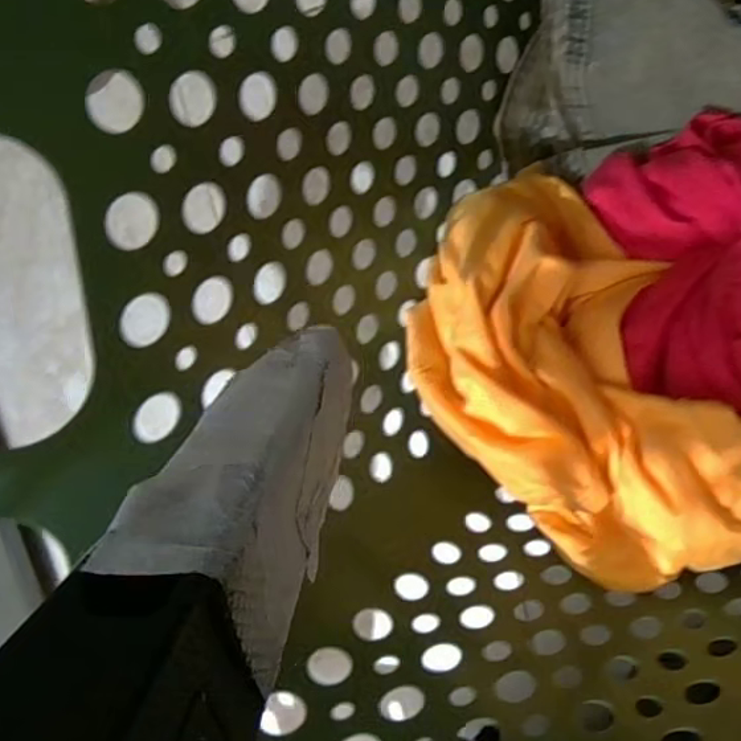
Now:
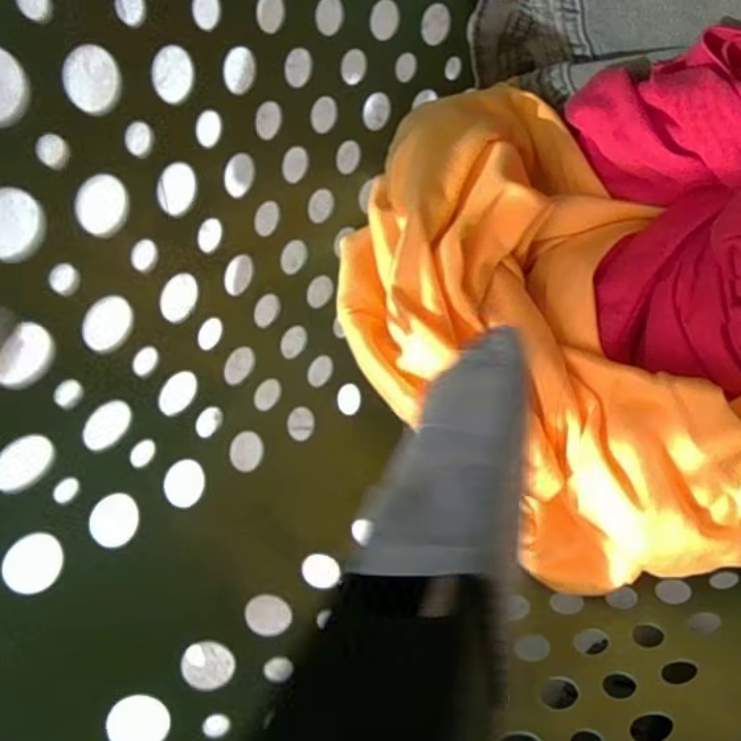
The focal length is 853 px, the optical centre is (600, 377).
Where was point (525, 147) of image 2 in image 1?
[553, 223]
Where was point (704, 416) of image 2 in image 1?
[720, 430]
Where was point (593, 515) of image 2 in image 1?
[636, 522]
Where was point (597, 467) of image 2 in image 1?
[636, 481]
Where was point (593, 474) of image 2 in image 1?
[633, 487]
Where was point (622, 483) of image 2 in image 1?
[658, 493]
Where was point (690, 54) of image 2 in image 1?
[680, 138]
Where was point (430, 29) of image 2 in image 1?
[464, 131]
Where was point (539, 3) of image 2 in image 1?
[552, 102]
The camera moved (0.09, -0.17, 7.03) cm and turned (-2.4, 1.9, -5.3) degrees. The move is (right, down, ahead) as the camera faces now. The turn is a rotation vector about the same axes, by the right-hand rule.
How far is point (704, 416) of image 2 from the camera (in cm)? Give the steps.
Same point in image 1: (720, 430)
Lens distortion: small
Without the rotation = (720, 430) rotated by (2.4, -1.9, 5.3) degrees = (687, 404)
Parallax in x = 687 - 704 = -17 px
Pixels from centre = 687 - 600 = 87 px
Depth = (focal length * move right - pixels from centre * move ahead) / parallax = (853 * 0.09 - 87 * 7.03) / (-17) = (76.77 - 611.61) / (-17) = -534.84 / (-17) = 31.5 cm
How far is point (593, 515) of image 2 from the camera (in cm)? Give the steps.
Same point in image 1: (636, 522)
Lens distortion: small
Without the rotation = (636, 522) rotated by (2.4, -1.9, 5.3) degrees = (596, 487)
Parallax in y = 487 - 515 = -28 px
Pixels from centre = 487 - 377 = 110 px
Depth = (focal length * move down - pixels from centre * move ahead) / parallax = (853 * (-0.17) - 110 * 7.03) / (-28) = (-145.01 - 773.3) / (-28) = -918.31 / (-28) = 32.8 cm
